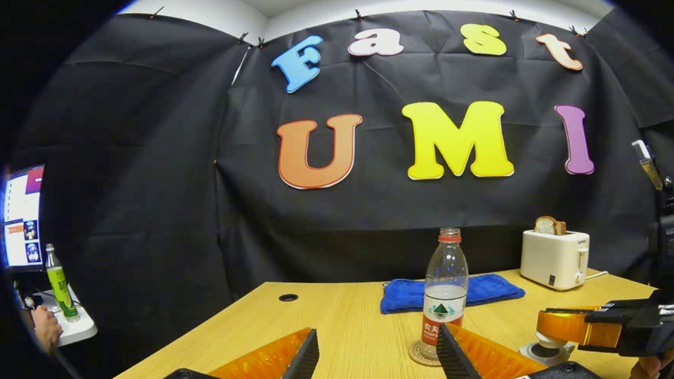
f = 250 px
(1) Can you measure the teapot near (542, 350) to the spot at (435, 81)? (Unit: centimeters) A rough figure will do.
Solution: 91 centimeters
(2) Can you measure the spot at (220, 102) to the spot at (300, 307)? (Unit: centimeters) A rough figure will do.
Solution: 95 centimeters
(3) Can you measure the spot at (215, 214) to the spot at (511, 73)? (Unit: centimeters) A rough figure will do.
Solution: 127 centimeters
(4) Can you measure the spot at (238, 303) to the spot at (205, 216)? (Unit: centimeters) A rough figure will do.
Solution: 41 centimeters
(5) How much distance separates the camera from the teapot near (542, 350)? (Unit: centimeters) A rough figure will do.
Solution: 16 centimeters
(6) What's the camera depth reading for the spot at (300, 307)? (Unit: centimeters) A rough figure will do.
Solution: 54 centimeters
